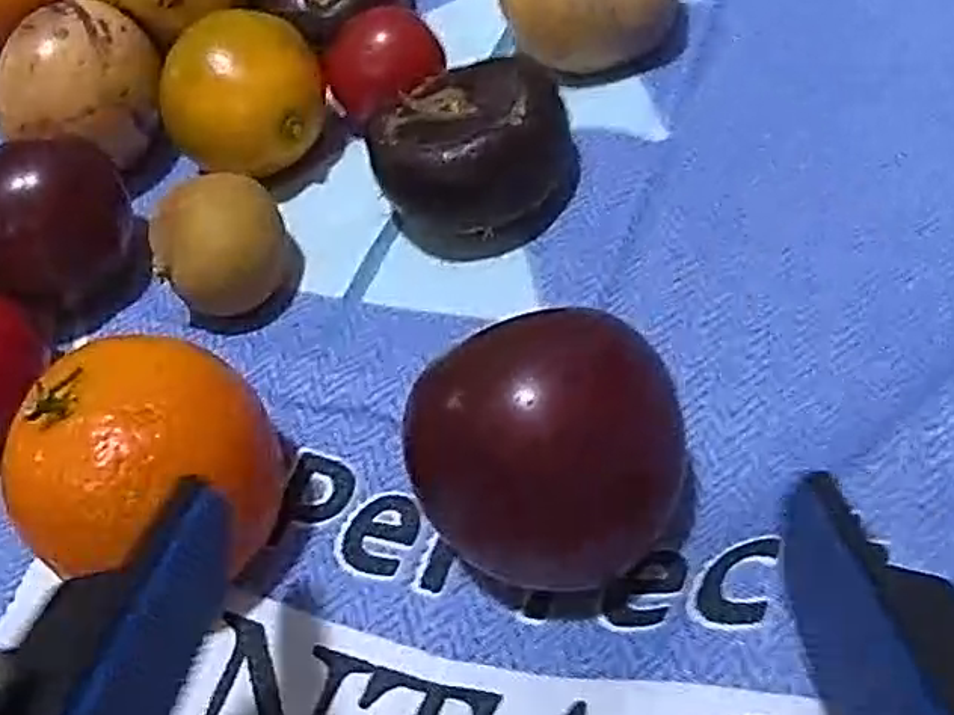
Q: Which side of the mandarin seen at 136,457 needs a block so the dark red plum seen at 544,442 can't slide sideways into it, right or left, from the camera's view? Answer in JSON.
A: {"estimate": "right"}
Q: Left or right: which direction should I push the mandarin seen at 136,457 to widen its gap from the photo's centre line? Answer in JSON.
A: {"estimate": "left"}
